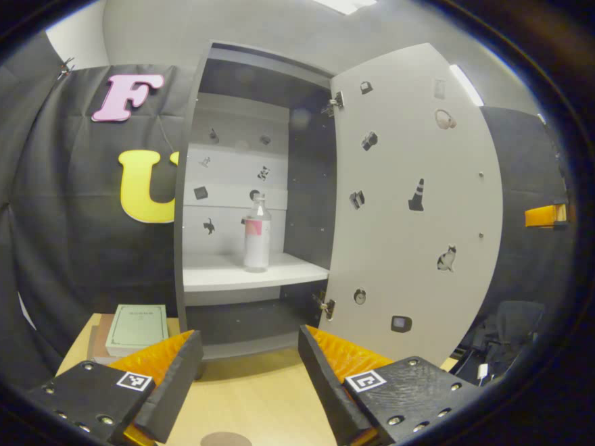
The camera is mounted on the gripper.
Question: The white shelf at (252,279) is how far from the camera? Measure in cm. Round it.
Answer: 45 cm

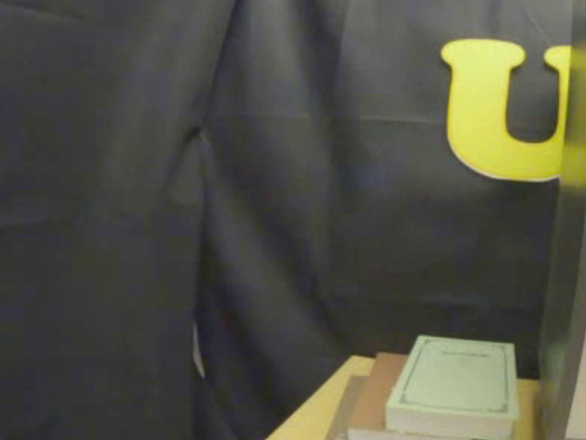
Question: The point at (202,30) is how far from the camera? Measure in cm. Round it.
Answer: 99 cm

